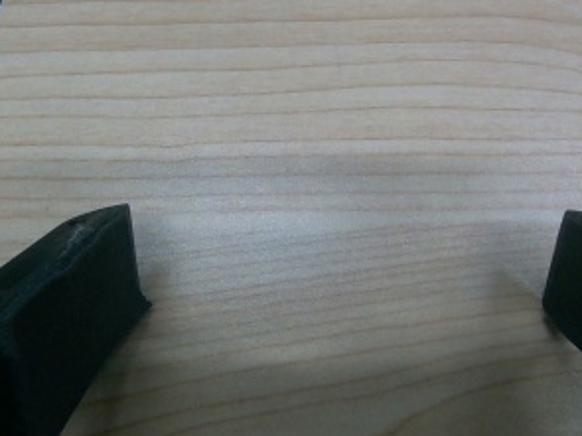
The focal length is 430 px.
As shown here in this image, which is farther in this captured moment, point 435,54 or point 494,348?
point 435,54

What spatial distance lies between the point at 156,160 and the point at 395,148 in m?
0.06

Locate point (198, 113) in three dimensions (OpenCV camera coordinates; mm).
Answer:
(-26, -29, 119)

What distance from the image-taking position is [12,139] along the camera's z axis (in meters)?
0.12

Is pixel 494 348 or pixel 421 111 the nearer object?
pixel 494 348

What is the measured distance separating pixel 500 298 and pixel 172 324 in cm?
7.4

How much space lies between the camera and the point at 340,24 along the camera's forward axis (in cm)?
13.2

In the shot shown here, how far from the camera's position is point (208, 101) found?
0.12 metres

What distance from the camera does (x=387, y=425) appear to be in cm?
8.6

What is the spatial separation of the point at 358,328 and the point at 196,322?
0.117 feet

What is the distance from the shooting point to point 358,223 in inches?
4.12

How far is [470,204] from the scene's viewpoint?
106 mm

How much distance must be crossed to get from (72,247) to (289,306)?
0.05m

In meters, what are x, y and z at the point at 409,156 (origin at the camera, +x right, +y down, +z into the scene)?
(0.031, -0.016, 0.112)

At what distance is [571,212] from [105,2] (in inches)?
5.69

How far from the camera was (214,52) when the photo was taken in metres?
0.13

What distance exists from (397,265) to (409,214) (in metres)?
0.01

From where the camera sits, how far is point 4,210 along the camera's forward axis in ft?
0.35

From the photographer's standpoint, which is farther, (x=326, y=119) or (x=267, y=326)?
(x=326, y=119)

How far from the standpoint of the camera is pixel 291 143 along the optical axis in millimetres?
115

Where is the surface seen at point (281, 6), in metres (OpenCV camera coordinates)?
(-0.003, -0.068, 0.136)
